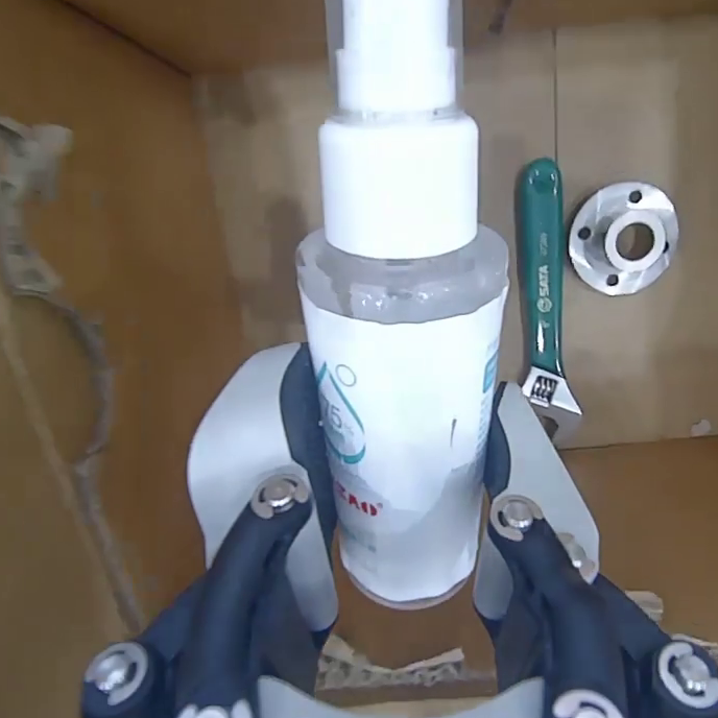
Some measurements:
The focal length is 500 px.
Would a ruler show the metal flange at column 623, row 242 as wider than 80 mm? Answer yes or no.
no
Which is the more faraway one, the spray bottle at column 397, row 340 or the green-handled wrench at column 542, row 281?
the green-handled wrench
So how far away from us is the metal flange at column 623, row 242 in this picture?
26 cm
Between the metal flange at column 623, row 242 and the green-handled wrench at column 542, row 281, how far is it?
5 cm
